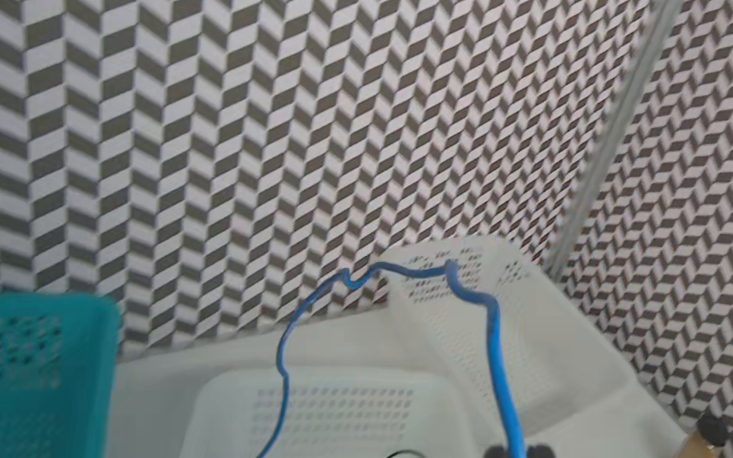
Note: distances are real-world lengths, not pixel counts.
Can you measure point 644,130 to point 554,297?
33.3 centimetres
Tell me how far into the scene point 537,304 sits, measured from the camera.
85.5 centimetres
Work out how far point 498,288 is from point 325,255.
33.9 centimetres
